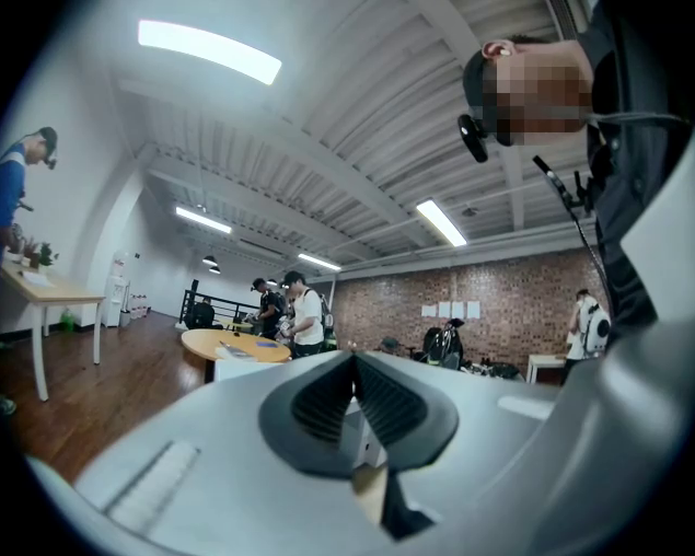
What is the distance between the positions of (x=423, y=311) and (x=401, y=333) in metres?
0.659

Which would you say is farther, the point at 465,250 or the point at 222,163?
the point at 465,250

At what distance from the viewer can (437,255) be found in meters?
2.966

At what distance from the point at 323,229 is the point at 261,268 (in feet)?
8.696

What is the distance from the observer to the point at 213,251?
3.817 metres

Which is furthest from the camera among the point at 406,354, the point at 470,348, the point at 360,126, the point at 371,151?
the point at 406,354

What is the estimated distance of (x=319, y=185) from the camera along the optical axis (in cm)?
215.6

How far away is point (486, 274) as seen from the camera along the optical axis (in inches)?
92.06

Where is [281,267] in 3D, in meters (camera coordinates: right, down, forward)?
(-1.974, -0.306, 4.758)

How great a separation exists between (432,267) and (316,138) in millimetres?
2972

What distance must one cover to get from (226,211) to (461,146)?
167.99 inches

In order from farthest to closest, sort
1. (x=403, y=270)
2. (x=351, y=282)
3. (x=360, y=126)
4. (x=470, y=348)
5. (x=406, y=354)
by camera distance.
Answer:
(x=351, y=282), (x=403, y=270), (x=406, y=354), (x=470, y=348), (x=360, y=126)

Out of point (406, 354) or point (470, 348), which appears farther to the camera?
point (406, 354)

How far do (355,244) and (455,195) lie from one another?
88.66 inches

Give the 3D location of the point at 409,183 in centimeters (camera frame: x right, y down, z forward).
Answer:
(80.6, -121.7, 186.7)

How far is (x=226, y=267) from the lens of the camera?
13.157ft

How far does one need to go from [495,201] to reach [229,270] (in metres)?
5.972

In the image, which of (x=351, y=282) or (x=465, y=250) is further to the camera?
(x=351, y=282)

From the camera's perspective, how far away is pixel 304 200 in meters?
2.530

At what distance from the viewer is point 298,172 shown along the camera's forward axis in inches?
76.19

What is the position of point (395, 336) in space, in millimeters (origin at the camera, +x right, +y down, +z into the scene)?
(1031, 1265, 3381)

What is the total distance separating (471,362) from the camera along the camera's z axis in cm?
125.6

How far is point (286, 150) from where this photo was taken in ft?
4.303
